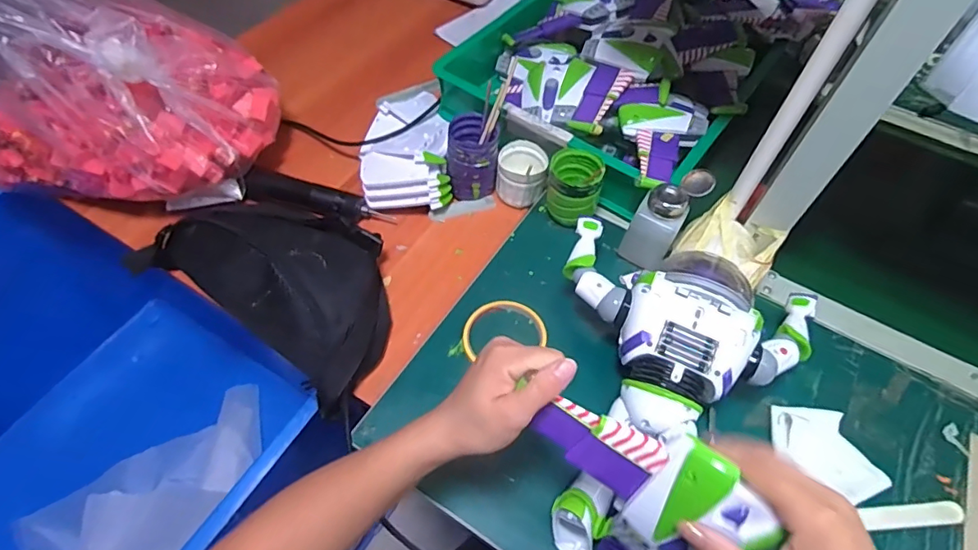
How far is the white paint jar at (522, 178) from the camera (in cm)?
67.3
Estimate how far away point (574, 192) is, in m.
0.598
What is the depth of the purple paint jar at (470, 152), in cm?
66.2
